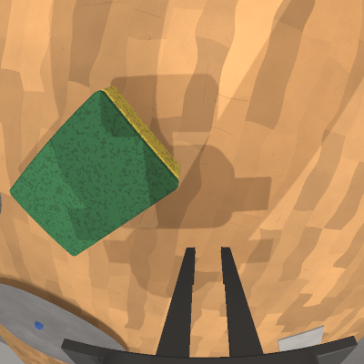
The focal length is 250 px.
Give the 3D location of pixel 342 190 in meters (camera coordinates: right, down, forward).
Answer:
(0.122, 0.009, 0.160)

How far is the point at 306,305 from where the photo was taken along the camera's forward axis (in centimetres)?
23.1

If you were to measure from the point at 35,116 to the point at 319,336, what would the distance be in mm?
421

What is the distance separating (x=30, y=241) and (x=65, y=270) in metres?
0.044

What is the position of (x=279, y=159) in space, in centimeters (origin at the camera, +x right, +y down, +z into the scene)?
(6.4, -1.4, 15.2)

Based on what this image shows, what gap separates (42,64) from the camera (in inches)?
5.12

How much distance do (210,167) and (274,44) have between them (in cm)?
8.6

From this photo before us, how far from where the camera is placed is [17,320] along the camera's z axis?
0.293 m

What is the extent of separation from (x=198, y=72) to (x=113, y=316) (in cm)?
26.3

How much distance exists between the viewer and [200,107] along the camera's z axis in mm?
139

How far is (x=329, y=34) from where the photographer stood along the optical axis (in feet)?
0.363

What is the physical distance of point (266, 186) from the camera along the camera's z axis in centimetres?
16.1

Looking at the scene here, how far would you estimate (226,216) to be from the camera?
174 mm

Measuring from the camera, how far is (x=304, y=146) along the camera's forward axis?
14.6cm

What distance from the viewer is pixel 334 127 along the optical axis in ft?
0.454

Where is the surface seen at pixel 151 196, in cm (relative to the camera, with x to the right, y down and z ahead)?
(-1.7, 0.9, 13.9)
